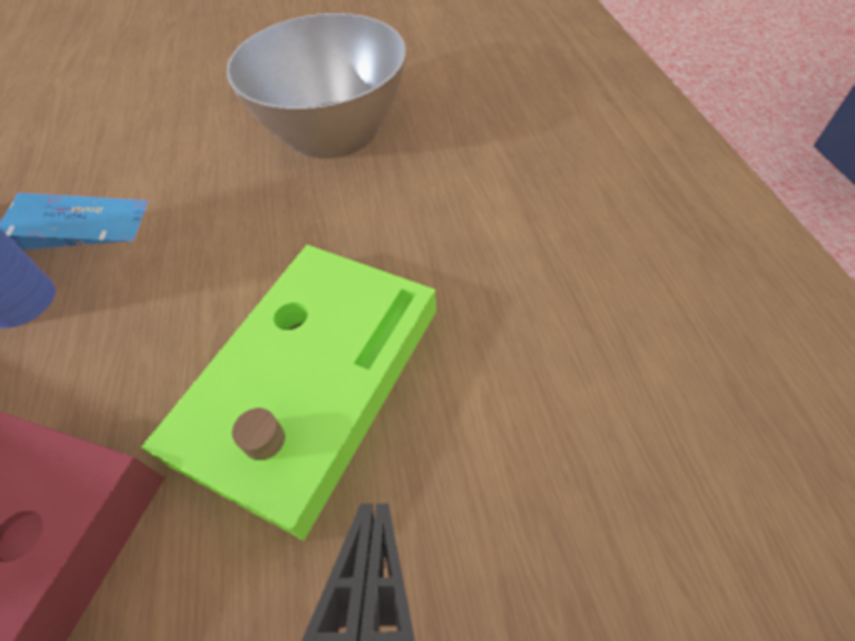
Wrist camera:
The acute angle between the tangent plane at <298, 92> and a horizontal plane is 58 deg.
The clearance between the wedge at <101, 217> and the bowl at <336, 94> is 0.113m.
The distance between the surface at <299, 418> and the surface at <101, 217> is 0.267m.
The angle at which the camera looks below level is 55 deg.
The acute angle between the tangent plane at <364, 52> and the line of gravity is 23 deg.
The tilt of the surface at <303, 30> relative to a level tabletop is 77 deg.
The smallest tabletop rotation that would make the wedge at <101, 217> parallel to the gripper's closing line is 2 deg.
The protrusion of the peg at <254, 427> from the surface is 0.016m.
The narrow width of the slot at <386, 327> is 0.011m.
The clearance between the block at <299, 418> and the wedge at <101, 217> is 0.147m.
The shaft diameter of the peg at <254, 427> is 0.023m.
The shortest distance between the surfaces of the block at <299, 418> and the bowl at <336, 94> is 0.101m.
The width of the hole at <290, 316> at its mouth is 0.022m.
